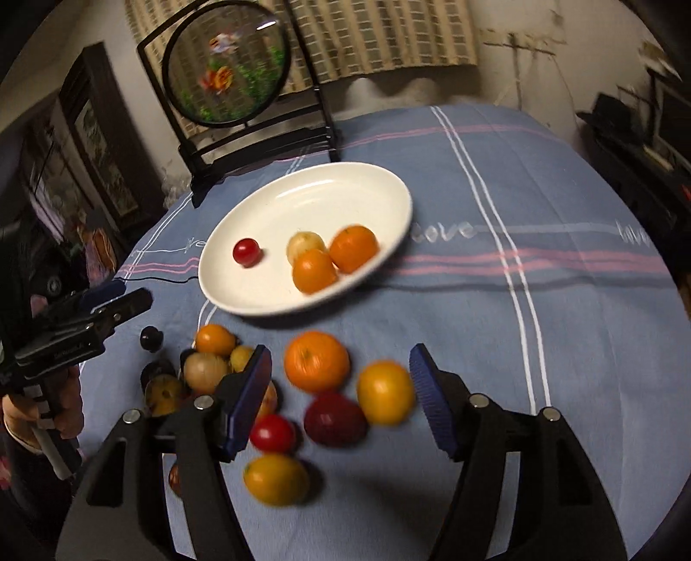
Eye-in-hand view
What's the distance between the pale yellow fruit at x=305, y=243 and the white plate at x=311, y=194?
14.3cm
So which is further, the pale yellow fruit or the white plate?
the white plate
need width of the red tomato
3.2cm
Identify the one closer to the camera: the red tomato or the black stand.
the red tomato
